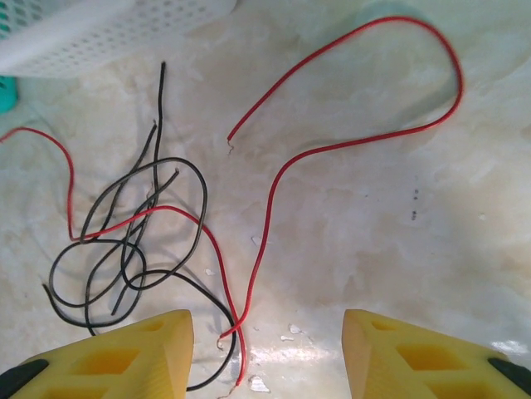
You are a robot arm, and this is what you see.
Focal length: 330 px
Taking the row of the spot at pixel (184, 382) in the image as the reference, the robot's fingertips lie above it.
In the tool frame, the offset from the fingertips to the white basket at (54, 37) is 4.9 inches to the left, 3.0 inches up and 5.7 inches forward.
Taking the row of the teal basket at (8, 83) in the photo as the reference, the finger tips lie below it.
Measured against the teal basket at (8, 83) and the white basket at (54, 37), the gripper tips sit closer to the white basket.
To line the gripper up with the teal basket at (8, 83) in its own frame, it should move 10.5 inches to the left and 1.5 inches up.
